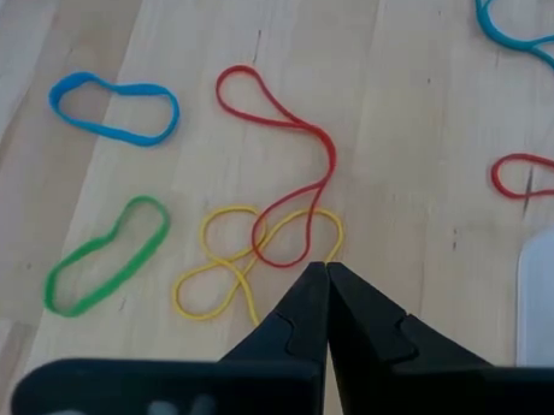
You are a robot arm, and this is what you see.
the spot at pixel (x=406, y=229) to the spot at pixel (x=116, y=320) straight line (cm): 15.5
the spot at pixel (x=442, y=205) to the spot at pixel (x=70, y=319) straight line (cm): 20.0
the spot at pixel (x=218, y=137) to the spot at pixel (x=477, y=36) straight line (cm): 16.6
range to the spot at pixel (x=218, y=137) (cm): 21.5
the spot at pixel (x=477, y=36) z-depth (cm): 23.3
the spot at pixel (x=196, y=307) camera range (cm): 19.4
range to the spot at pixel (x=442, y=205) (cm): 20.9
distance from camera to the spot at pixel (x=116, y=320) (cm): 19.1
